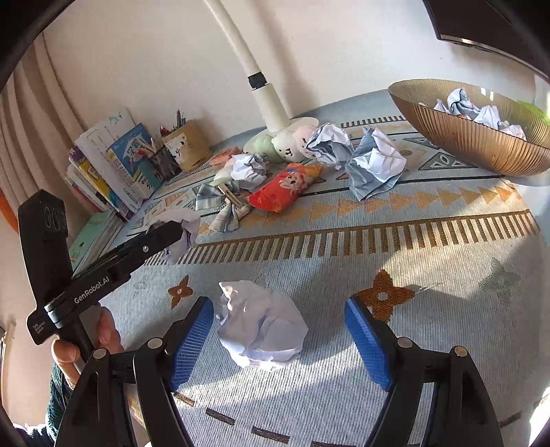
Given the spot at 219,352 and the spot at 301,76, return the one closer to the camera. spot at 219,352
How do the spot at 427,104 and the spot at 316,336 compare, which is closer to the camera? spot at 316,336
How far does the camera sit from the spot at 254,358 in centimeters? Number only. 10.5
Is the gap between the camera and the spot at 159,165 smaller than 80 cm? Yep.
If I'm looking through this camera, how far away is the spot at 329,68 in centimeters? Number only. 31.8
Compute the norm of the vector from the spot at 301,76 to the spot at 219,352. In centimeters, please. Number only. 49.5
